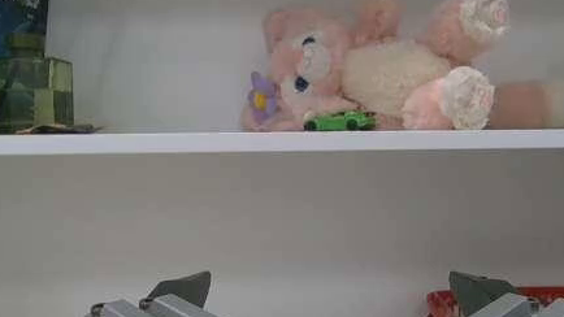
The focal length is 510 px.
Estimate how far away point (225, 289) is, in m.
0.729
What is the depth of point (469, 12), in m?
0.536
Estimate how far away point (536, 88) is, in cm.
68.5
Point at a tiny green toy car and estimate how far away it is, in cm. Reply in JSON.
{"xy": [350, 121], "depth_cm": 55.2}
